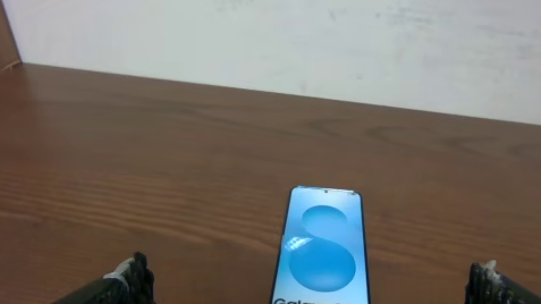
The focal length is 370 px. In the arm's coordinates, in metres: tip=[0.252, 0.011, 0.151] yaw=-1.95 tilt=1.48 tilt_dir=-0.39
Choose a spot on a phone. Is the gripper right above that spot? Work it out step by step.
Phone: pixel (321, 259)
Where the gripper would land: below the image
Offset right in the image ≈ 0.021 m
Offset up in the image ≈ 0.156 m
Image right, in the arm's axes = (cos(yaw), sin(yaw)) = (cos(-1.95), sin(-1.95)) = (-0.370, -0.929)
Image up, in the arm's axes = (-sin(yaw), cos(yaw)) = (0.929, -0.370)
Move = offset right × image right + offset up × image up = 0.021 × (-0.370, -0.929) + 0.156 × (0.929, -0.370) = (0.137, -0.077) m
Goal = tip + move = (0.252, 0.011) + (0.137, -0.077) = (0.389, -0.066) m
Distance to move = √(0.137² + (-0.077)²) = 0.157 m
Lined up (within 0.02 m)? 0.157 ≥ 0.02, so no
